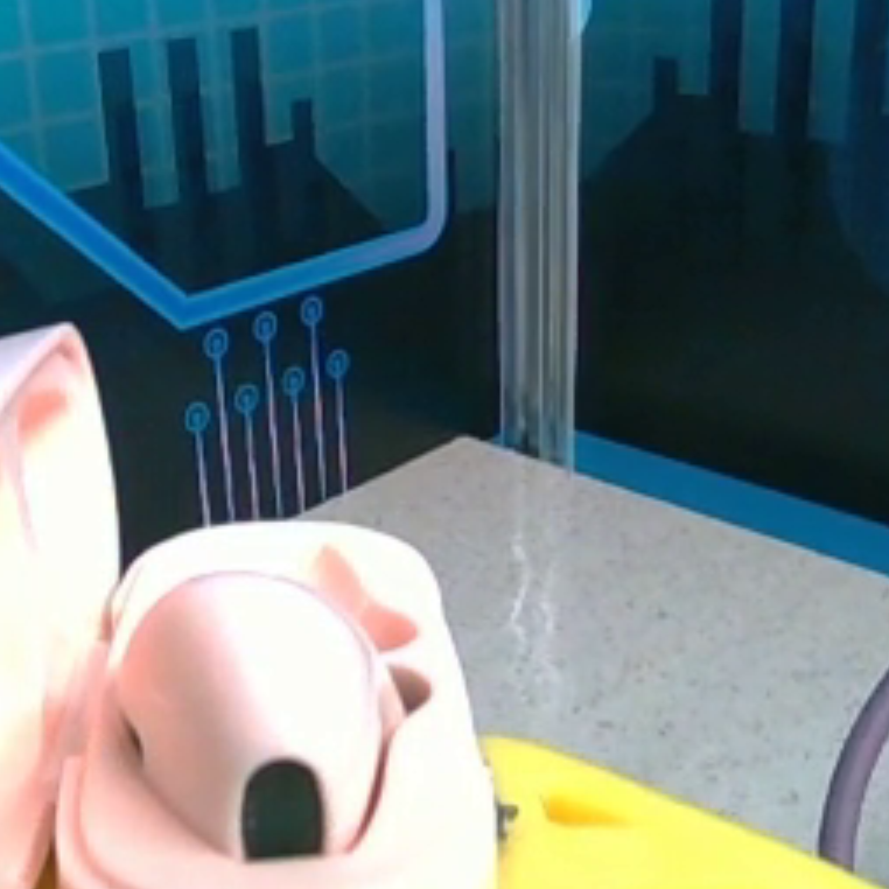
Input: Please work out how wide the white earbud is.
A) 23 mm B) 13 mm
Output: B
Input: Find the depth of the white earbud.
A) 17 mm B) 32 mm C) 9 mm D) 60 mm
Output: D
